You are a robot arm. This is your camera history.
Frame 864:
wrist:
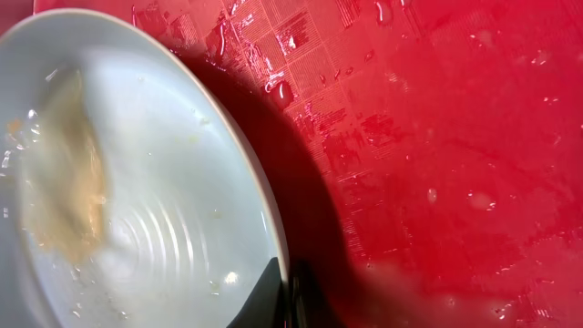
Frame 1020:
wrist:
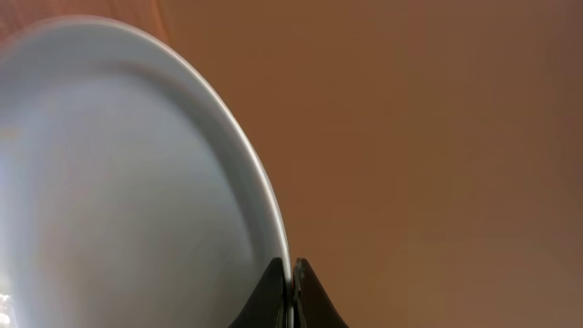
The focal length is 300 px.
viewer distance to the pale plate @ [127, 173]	5 inches.
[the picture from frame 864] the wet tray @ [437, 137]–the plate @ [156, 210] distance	4 inches.
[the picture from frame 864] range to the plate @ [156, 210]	5 inches.
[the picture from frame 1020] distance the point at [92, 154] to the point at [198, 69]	16 inches.
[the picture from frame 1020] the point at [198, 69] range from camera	20 inches.
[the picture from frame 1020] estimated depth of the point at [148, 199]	5 inches.
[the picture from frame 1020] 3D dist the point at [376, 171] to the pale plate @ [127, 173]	14 inches.
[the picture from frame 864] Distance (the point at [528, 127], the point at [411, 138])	1 inch.
